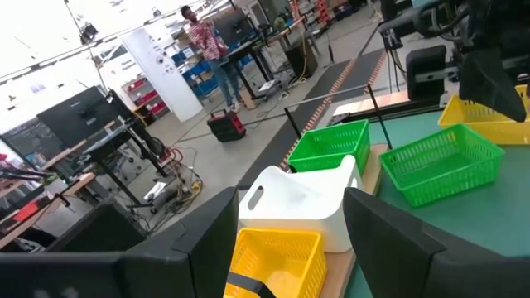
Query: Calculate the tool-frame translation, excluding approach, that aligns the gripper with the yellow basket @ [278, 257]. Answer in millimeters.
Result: It's 8 millimeters to the right and 274 millimeters down.
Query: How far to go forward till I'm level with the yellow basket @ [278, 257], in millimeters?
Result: 274 millimeters along the approach axis.
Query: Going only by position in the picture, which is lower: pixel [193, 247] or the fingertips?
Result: In the picture, pixel [193, 247] appears lower than the fingertips.
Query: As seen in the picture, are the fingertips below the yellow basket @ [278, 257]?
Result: No.
